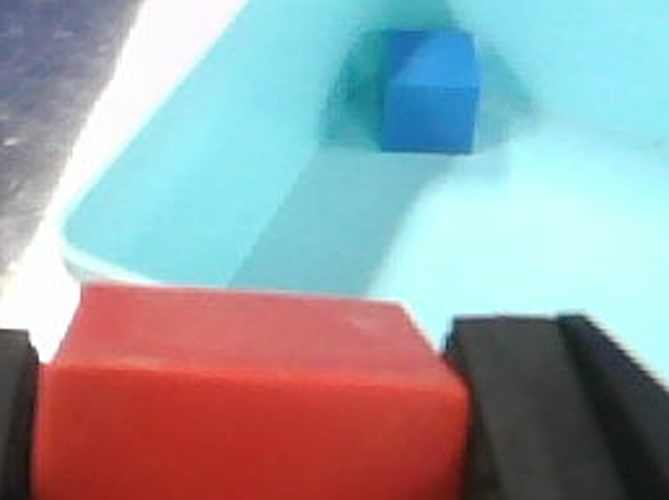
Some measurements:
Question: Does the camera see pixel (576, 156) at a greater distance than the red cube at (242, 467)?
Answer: yes

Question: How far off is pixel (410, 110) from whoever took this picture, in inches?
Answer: 18.7 inches

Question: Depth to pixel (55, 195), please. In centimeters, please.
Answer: 47.7 centimeters

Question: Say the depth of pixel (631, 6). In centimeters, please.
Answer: 46.9 centimeters

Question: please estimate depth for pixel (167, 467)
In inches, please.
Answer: 3.9 inches

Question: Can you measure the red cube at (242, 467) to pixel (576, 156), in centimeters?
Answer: 40.9 centimeters

